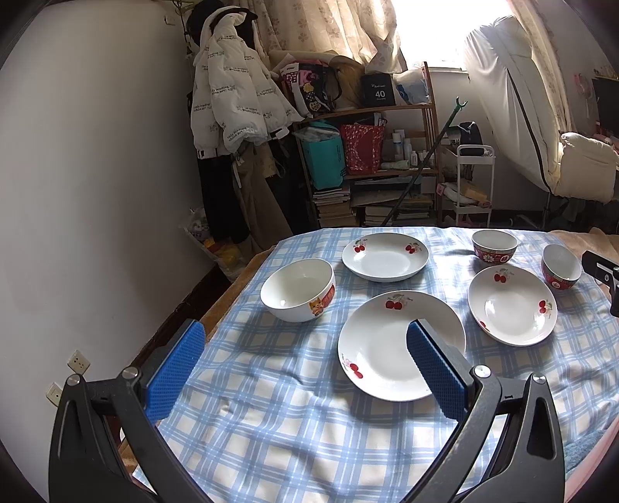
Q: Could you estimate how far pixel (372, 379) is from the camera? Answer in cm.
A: ~28.4 centimetres
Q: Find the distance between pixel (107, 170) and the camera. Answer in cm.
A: ~71.3 centimetres
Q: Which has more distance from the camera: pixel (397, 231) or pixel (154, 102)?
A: pixel (154, 102)
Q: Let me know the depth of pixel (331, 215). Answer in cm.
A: ~123.1 centimetres
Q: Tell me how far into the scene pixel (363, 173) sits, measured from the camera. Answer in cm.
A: ~109.1 centimetres
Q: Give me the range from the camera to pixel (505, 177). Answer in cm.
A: ~104.2 centimetres
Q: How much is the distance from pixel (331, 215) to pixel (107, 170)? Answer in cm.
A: ~112.1 centimetres
